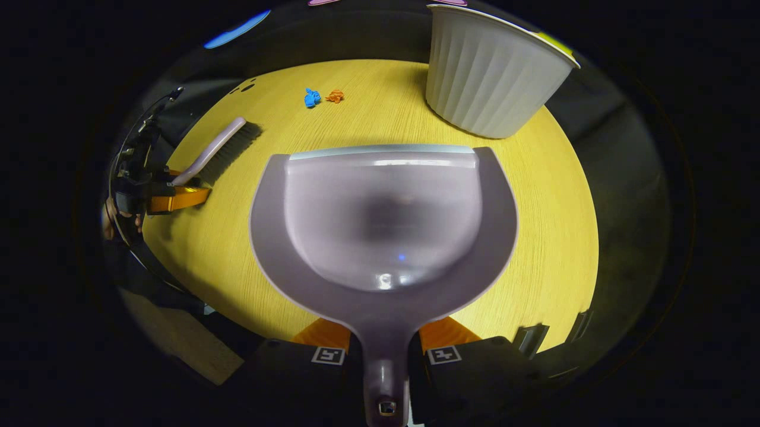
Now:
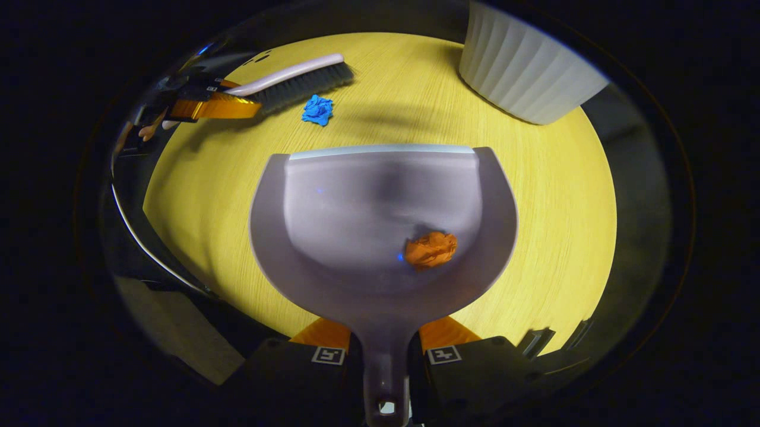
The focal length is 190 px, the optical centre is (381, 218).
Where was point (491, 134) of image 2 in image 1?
hidden
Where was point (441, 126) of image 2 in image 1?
hidden
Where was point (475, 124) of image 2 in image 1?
hidden
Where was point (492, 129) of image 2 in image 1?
hidden
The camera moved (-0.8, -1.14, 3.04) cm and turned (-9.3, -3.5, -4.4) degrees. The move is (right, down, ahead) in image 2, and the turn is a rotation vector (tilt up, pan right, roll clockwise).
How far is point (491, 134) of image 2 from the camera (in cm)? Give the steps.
In image 1: hidden, so can't triangulate
Depth by eye ≈ 17.5 cm
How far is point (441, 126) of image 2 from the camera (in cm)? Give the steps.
In image 1: hidden, so can't triangulate
Depth by eye ≈ 18.2 cm
